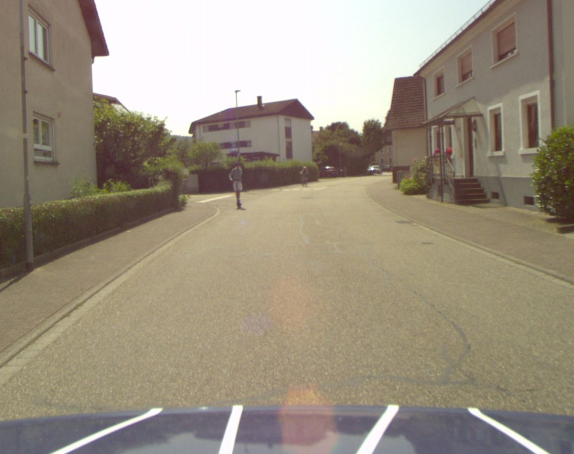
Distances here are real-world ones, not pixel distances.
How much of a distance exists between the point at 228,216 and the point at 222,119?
173 ft

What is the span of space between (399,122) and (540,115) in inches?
1028

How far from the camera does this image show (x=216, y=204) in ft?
73.0

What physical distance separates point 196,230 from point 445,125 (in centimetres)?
1170

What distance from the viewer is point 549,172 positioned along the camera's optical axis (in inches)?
427

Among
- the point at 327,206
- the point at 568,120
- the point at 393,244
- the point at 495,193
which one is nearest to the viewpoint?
the point at 393,244

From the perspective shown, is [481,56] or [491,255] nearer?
[491,255]

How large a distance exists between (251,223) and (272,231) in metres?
2.23

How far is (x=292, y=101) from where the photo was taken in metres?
64.9

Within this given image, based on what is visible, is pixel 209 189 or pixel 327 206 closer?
pixel 327 206

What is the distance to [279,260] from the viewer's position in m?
8.54

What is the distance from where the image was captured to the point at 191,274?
24.9 ft

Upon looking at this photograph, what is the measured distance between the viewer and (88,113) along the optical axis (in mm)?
16230

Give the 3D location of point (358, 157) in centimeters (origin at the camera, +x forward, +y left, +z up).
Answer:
(8004, -1158, 1208)

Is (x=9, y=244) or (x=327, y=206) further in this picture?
(x=327, y=206)

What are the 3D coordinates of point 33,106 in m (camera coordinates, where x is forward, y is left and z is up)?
(10.82, 6.52, 3.05)

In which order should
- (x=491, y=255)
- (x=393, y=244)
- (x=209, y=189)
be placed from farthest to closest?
1. (x=209, y=189)
2. (x=393, y=244)
3. (x=491, y=255)

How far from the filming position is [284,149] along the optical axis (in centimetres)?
6376

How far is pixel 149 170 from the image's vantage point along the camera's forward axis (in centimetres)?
2291

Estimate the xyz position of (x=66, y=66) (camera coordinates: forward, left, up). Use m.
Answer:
(13.60, 7.16, 5.12)

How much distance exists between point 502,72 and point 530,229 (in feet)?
20.1

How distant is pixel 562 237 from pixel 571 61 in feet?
14.7

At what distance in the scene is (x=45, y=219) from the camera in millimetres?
7736
